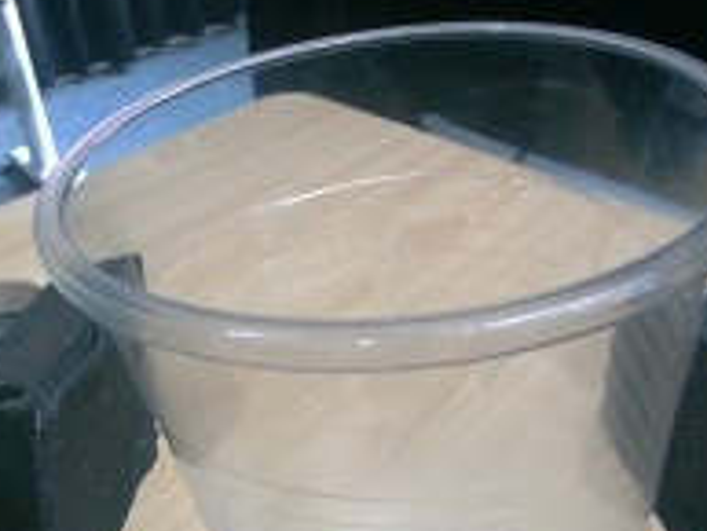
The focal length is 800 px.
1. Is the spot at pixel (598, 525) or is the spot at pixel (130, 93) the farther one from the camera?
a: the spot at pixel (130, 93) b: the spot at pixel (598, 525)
a
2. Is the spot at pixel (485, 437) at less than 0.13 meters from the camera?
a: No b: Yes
b
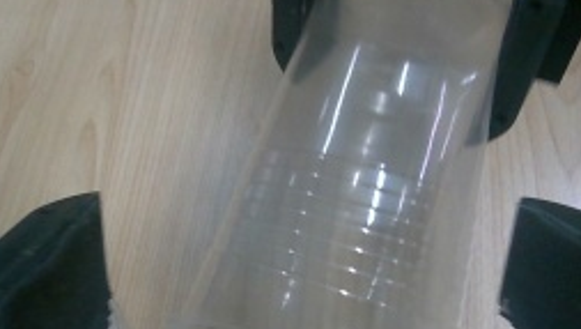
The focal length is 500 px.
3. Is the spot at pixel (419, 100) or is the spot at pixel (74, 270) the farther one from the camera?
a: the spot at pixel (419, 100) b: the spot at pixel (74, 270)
a
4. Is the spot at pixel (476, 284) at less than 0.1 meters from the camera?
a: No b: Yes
a
